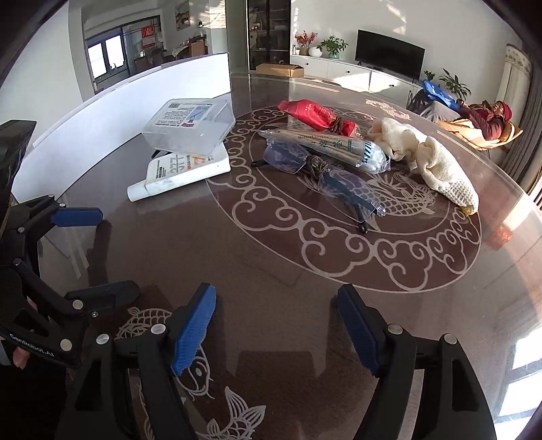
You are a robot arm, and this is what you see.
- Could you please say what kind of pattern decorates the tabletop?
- Curling scrollwork with leafy motifs
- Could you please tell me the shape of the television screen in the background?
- Rectangular
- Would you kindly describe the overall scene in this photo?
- A dark, glossy table fills most of the view, with an assortment of red, white and clear items gathered toward its far side. Black gripper parts reach in from the bottom and left edges. Behind the table is a bright room with a television, a white cabinet and some green plants.
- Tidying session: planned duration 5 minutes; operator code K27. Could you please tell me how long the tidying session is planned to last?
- The tidying session is planned to last 5 minutes.
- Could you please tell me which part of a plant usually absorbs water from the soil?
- The roots usually absorb water from the soil.
- Which lies at a shorter distance from the camera: the spot seen at (183,172) or the spot seen at (314,114)? Answer in a sentence.
- The spot seen at (183,172) and the spot seen at (314,114) differ in depth, and the closer of them is the spot seen at (183,172).
